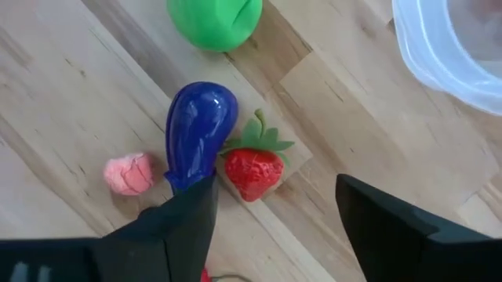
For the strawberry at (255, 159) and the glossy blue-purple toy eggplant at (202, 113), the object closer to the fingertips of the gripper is the strawberry.
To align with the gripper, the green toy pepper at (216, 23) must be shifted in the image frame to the right.
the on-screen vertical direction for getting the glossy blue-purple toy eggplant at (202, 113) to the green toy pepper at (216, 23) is up
